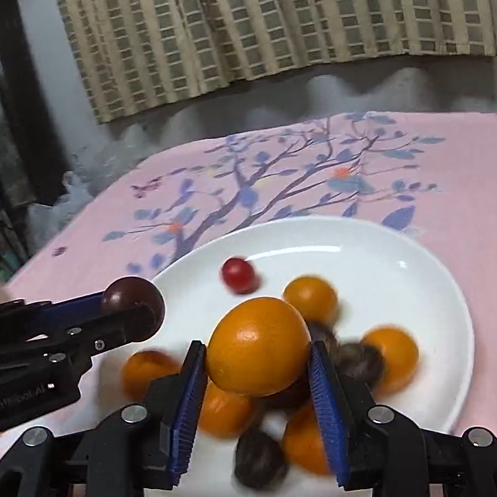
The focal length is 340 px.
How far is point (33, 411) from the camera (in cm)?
9.1
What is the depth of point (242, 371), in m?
0.109
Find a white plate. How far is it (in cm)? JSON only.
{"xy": [387, 278], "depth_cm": 24.7}
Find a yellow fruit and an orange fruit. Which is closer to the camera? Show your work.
Yellow fruit: pixel (310, 293), depth ~ 22.5 cm
Orange fruit: pixel (258, 348), depth ~ 11.0 cm
Comparison: 11.0 < 22.5
Closer: orange fruit
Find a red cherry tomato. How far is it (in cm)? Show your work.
Pixel: (239, 275)
Edges: (227, 260), (252, 291)
Apparent size = sqrt((252 - 227)**2 + (291 - 260)**2) = 40 px
Real size ~ 3.4 cm
Depth = focal length * real size / apparent size = 340 * 3.4 / 40 = 28.9 cm
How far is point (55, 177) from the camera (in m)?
1.417
